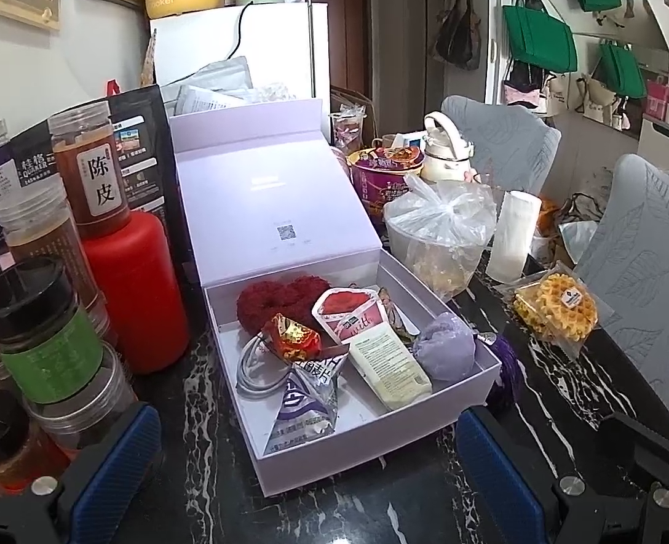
1. How far is the spot at pixel <35, 276> away from the spot at pixel <24, 426>? Report lengths in centimeters.
~11.4 cm.
2. Which is further into the scene, the spot at pixel <23, 420> or the spot at pixel <546, 220>?
The spot at pixel <546, 220>.
3. How far is the spot at pixel <379, 117> from me, looking through this camera? Report lengths in centimeters.
~372.2 cm.
